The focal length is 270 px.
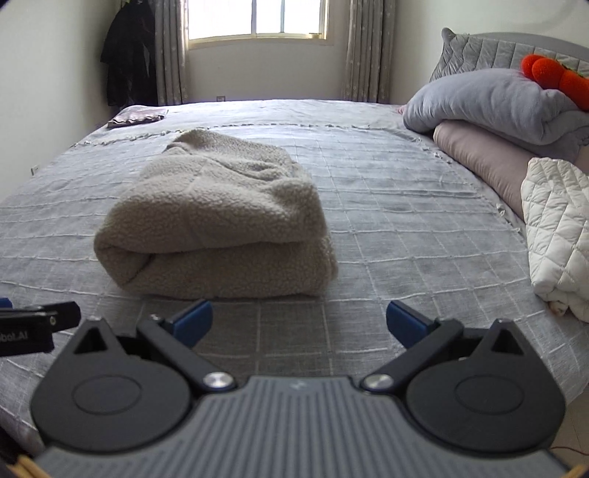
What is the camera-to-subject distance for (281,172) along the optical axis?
0.32 meters

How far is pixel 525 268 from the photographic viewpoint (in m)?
0.35

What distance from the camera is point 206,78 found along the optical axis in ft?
7.08

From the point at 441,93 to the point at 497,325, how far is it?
946 mm

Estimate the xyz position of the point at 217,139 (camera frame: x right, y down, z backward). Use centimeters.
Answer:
(-13.8, -16.9, -43.4)

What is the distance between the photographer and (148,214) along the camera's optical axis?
0.24 meters

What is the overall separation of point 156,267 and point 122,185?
0.40 meters

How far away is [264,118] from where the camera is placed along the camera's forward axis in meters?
1.07

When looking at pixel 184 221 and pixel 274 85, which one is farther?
pixel 274 85

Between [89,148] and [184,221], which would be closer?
[184,221]

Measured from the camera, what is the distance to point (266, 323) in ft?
0.94

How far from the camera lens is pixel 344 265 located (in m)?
0.36

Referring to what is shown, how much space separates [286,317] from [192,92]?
2.62 meters

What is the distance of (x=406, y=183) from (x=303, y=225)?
1.453 feet

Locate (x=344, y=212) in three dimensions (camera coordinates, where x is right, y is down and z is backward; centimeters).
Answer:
(8.2, -4.5, -47.6)

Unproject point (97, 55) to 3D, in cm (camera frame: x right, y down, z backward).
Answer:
(-169.1, -154.3, -142.2)

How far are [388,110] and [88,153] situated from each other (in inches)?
60.55

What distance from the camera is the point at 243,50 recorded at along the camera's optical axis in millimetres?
2064

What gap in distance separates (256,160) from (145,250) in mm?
195

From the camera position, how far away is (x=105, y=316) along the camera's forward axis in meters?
0.27

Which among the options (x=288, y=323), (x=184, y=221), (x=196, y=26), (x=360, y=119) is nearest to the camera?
(x=184, y=221)

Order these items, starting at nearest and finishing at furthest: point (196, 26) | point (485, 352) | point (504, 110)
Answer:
point (485, 352), point (504, 110), point (196, 26)
